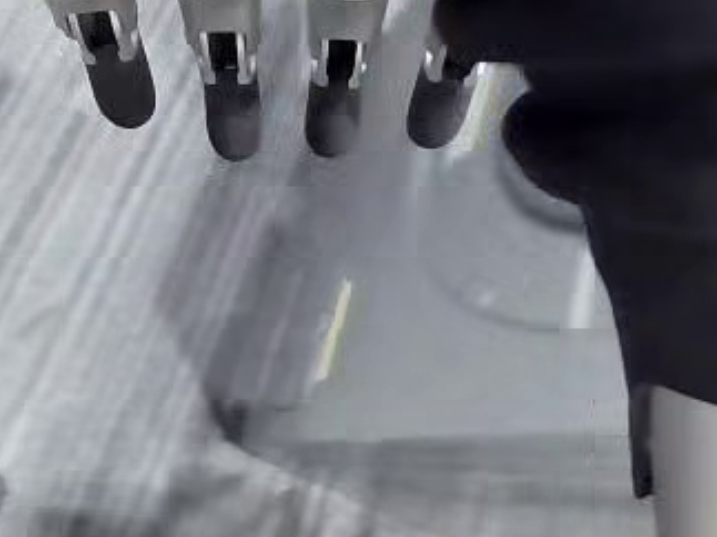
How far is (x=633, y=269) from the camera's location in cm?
7.2

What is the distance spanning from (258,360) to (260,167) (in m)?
0.193

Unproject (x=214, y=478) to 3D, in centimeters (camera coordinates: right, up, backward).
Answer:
(-12.7, -18.4, -60.1)

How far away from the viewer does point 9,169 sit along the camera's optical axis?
575 mm

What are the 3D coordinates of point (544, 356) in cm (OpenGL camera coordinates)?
(9.0, -4.2, -32.4)

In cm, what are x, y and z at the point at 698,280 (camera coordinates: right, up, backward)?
(3.4, -0.1, -6.8)

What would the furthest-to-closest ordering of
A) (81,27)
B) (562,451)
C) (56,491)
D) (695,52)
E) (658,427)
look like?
(56,491) > (562,451) > (81,27) > (658,427) > (695,52)

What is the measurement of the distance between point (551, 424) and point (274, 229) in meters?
0.419

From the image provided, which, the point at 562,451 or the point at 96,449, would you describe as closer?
the point at 562,451

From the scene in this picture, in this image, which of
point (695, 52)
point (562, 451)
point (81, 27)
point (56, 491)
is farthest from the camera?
point (56, 491)

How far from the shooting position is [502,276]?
14.97 inches

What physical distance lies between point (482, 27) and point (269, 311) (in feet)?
1.967

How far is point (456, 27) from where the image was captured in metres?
0.069

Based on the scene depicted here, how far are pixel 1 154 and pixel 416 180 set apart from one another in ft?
1.165

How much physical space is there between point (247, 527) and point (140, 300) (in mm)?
222

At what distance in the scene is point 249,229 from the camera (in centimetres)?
66.0

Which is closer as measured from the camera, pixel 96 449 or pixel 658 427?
pixel 658 427

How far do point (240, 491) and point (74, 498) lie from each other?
0.137 m

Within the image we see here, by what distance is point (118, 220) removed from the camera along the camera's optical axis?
0.607 meters

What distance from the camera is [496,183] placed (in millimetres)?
431

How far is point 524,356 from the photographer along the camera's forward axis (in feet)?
1.107

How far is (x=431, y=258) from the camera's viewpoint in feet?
1.547

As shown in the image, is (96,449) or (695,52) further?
(96,449)
